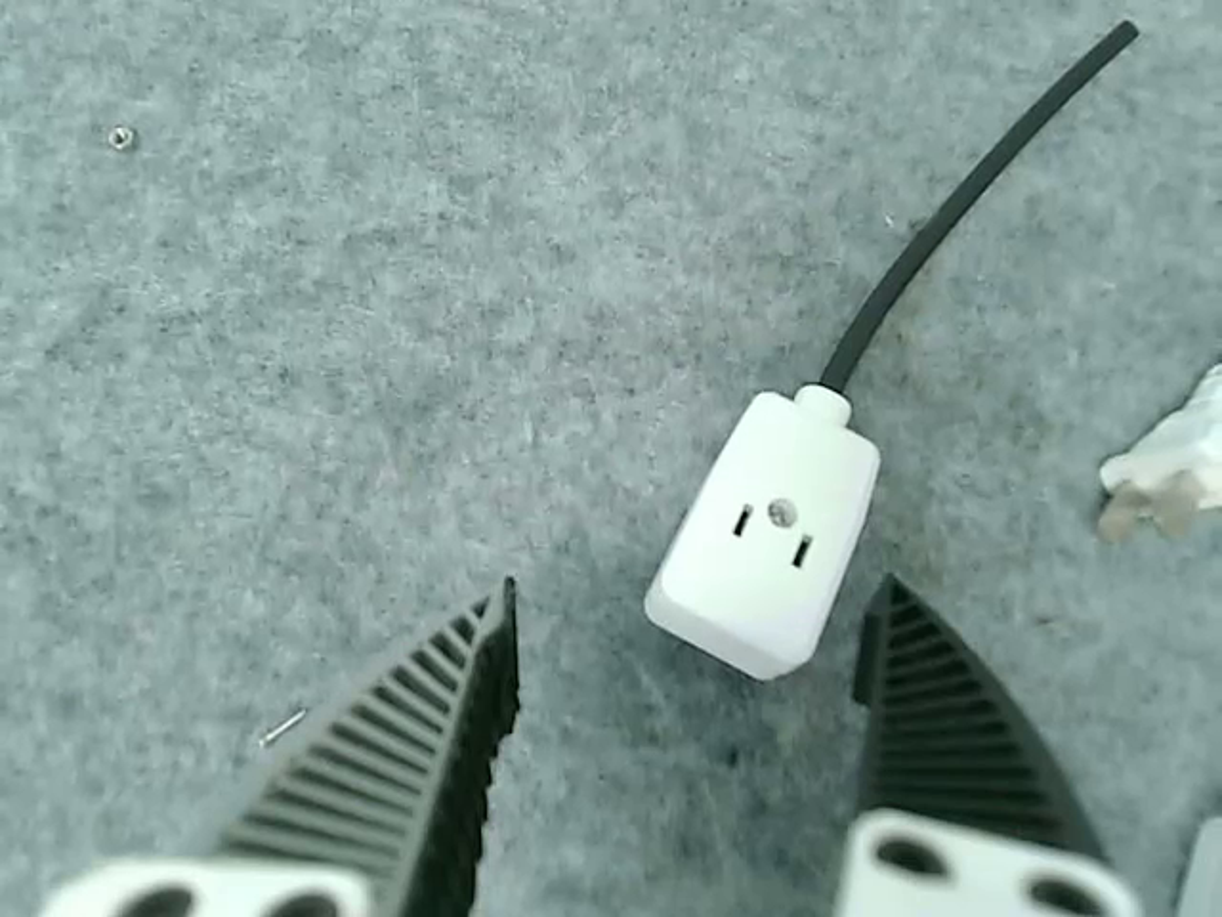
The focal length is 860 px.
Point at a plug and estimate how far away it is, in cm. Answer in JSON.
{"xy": [749, 577], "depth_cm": 15.1}
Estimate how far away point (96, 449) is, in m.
0.172
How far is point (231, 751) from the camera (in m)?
0.159
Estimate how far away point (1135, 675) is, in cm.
17.4
